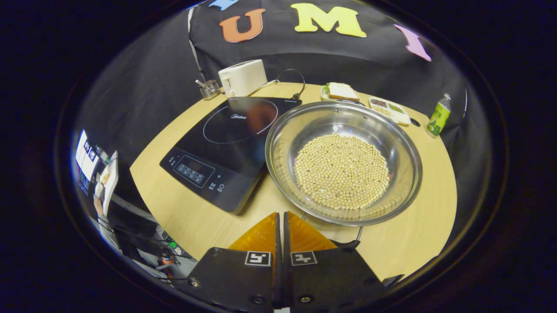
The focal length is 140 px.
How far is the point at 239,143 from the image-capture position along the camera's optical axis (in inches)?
10.16

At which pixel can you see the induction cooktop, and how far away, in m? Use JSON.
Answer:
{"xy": [226, 148], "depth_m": 0.252}

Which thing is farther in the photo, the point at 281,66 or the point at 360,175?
the point at 281,66

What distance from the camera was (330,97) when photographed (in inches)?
16.38

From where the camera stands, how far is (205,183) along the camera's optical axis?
0.203 metres

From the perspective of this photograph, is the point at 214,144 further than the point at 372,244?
Yes

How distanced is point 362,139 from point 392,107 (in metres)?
0.325

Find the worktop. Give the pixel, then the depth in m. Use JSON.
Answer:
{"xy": [182, 212], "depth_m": 0.216}

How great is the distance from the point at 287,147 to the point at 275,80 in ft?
1.757

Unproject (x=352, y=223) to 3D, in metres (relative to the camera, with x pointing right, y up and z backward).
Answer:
(0.083, -0.082, -0.130)

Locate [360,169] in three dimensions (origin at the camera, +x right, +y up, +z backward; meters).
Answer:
(0.155, -0.020, -0.240)

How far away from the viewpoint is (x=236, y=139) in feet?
0.870

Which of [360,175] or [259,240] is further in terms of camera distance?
[360,175]

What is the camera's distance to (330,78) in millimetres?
578

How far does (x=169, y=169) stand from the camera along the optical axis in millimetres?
225

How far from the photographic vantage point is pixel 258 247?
81 mm

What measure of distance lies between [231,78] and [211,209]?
1.664 feet

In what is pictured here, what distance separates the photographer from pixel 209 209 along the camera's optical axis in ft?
0.733

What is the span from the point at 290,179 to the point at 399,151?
24.3 centimetres
